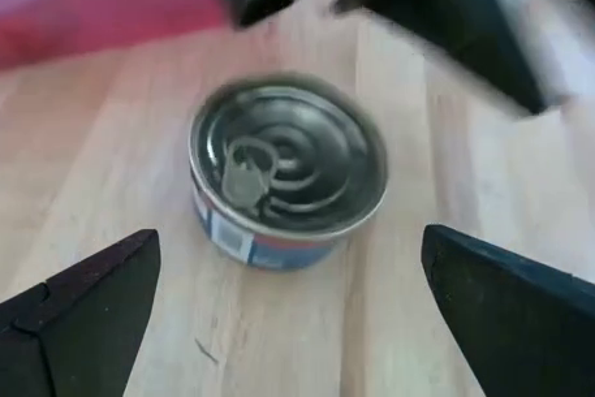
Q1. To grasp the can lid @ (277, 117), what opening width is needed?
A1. Around 7.8 cm

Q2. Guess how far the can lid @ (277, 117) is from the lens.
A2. Around 17.8 cm

